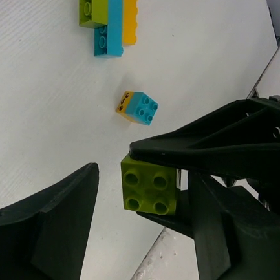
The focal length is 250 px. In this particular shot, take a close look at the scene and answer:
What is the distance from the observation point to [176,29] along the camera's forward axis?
0.376m

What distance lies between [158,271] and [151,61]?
1.191ft

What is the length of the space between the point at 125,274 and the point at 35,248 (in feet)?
1.258

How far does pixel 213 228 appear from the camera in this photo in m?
0.085

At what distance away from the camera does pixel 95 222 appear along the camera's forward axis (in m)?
0.351

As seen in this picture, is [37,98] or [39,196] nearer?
[39,196]

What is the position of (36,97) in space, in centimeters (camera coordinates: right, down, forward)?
(-11.0, -4.5, 27.3)

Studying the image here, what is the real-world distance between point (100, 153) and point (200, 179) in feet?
0.767

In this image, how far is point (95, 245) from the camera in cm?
35.8

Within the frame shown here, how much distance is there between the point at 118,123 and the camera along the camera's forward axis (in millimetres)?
344

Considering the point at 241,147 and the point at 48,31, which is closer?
the point at 241,147

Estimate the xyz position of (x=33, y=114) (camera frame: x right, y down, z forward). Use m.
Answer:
(-0.114, -0.028, 0.274)

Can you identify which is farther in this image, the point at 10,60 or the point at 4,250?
the point at 10,60

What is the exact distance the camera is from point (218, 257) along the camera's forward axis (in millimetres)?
78

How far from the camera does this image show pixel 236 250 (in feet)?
0.204

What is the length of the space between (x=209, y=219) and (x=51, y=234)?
0.178ft

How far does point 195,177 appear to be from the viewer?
12.2cm
